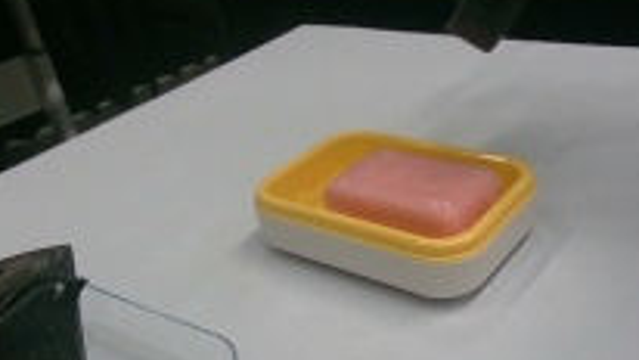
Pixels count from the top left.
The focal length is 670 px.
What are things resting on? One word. Table
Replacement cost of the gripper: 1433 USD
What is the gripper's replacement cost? 1433 USD
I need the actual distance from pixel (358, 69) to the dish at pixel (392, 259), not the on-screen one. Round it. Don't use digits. thirty-six centimetres
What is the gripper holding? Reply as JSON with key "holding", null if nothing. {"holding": null}
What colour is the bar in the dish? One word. Pink
